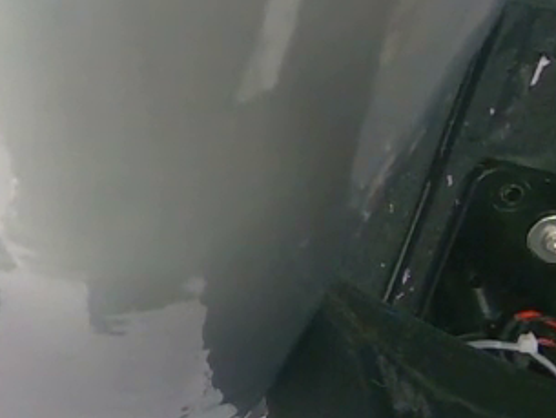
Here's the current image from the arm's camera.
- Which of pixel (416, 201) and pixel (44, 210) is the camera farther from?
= pixel (416, 201)
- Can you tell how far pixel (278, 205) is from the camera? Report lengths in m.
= 0.069
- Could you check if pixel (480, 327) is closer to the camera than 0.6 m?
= Yes.
